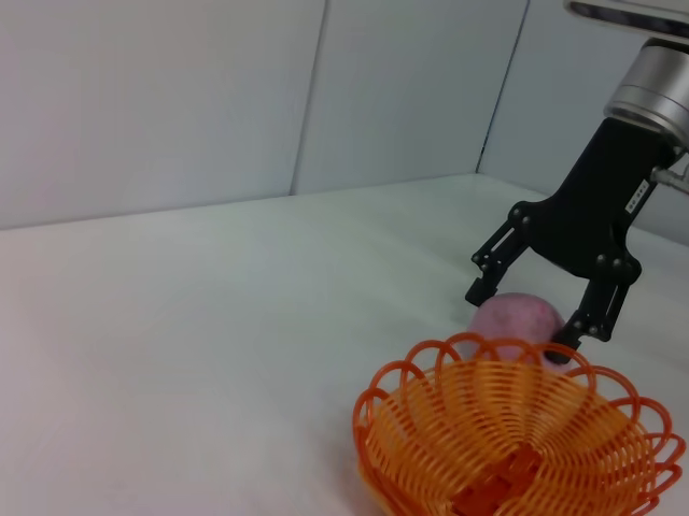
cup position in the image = not found
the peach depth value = 386 mm
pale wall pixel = [162, 96]
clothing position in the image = not found
